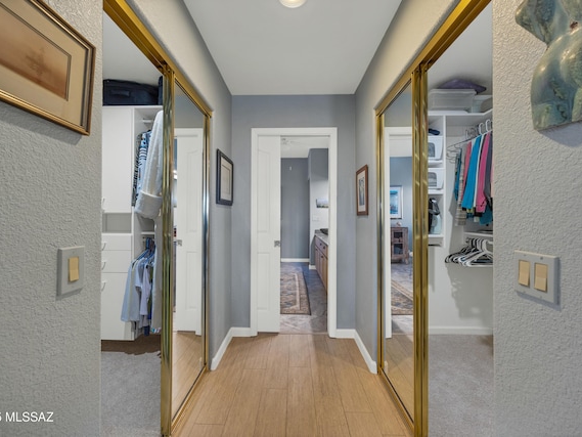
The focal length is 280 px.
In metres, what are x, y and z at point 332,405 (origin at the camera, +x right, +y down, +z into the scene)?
(0.28, 1.25, 1.85)

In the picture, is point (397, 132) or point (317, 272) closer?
point (397, 132)

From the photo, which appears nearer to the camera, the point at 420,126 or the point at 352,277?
the point at 420,126

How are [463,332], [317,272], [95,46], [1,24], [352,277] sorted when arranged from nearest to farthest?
[1,24]
[95,46]
[463,332]
[352,277]
[317,272]

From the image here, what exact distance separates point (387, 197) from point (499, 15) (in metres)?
1.31

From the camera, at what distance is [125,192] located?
1.48 metres

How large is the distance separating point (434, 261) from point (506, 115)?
183cm

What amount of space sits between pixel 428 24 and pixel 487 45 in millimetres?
643

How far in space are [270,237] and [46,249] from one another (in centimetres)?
235

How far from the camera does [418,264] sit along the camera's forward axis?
1.57 meters

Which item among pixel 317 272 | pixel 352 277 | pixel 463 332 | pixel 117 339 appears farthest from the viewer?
pixel 317 272

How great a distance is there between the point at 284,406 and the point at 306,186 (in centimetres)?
562

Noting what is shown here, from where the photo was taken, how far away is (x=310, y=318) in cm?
338

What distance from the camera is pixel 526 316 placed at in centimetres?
75

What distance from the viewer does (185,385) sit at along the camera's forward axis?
1.84 metres

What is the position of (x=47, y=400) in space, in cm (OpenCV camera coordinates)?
(-62, 46, 70)

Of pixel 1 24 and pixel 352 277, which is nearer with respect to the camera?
pixel 1 24

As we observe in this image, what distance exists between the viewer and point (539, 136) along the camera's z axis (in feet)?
2.33

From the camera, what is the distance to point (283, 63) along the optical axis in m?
2.36

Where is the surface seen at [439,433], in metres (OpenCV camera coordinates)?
(0.83, 1.21, 1.55)

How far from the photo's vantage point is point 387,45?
195 cm

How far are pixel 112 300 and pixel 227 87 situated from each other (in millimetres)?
2194

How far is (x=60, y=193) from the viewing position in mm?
755
